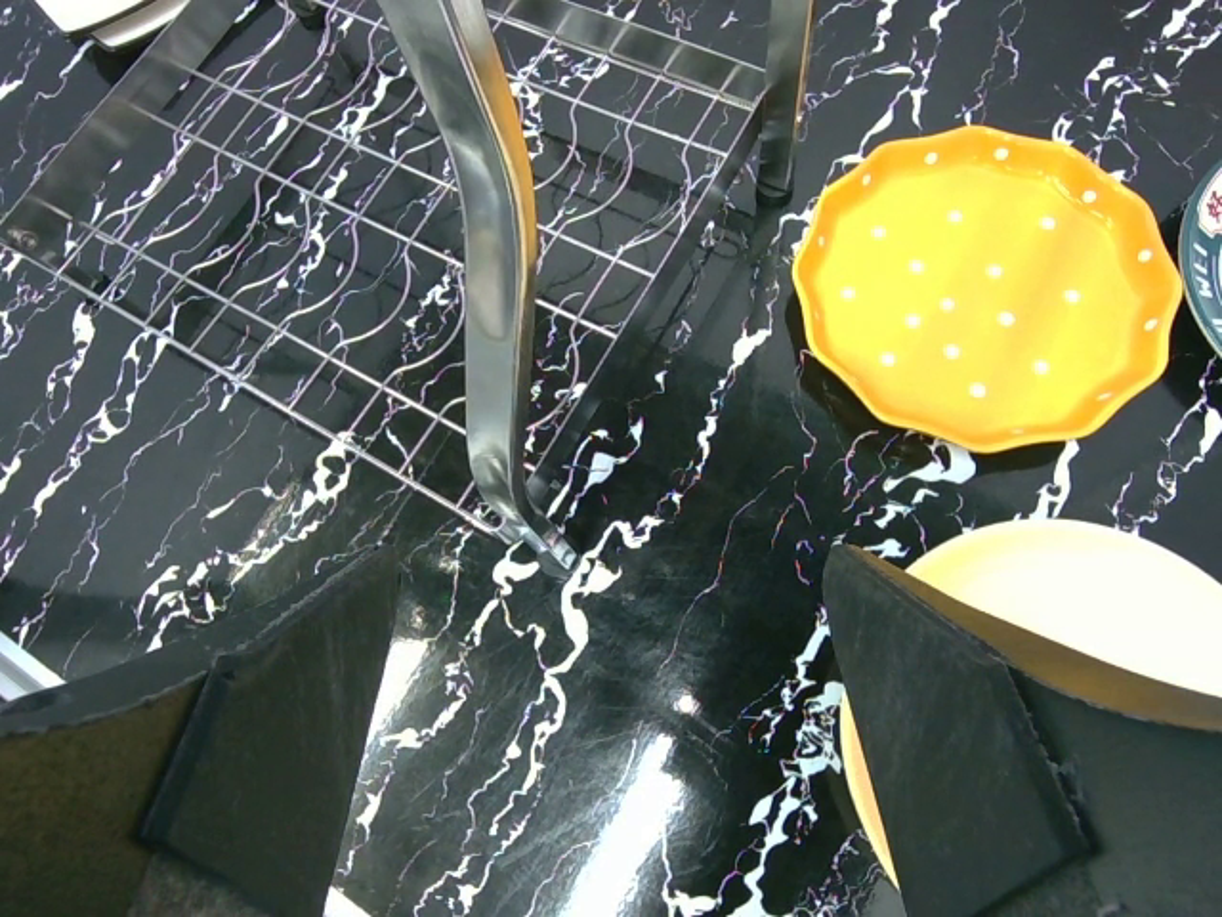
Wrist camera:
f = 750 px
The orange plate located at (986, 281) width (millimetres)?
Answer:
192mm.
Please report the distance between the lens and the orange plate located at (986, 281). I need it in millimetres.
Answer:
414mm.
